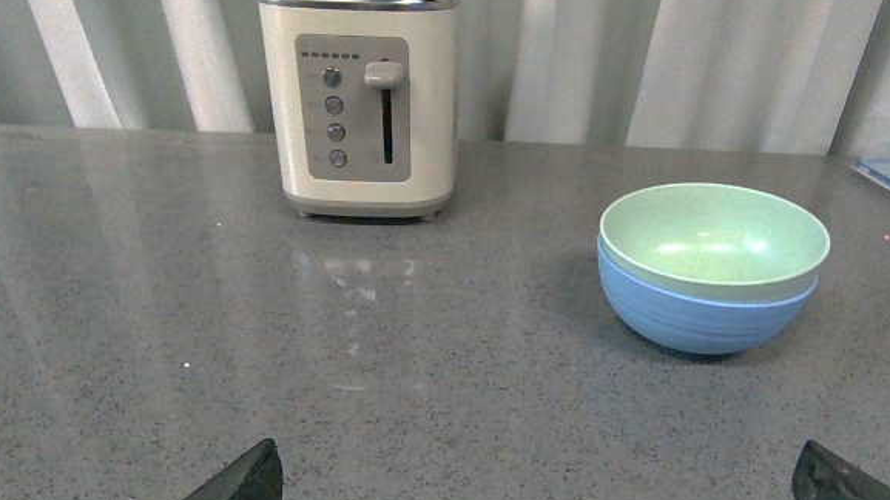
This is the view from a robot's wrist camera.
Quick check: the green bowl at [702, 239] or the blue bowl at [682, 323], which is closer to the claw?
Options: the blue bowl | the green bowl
the blue bowl
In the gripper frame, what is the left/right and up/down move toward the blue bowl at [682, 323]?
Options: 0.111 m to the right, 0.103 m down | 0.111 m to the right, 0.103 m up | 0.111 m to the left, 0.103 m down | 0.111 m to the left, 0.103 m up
0.111 m to the right, 0.103 m down
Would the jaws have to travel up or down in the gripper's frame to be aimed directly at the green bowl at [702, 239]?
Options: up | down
down
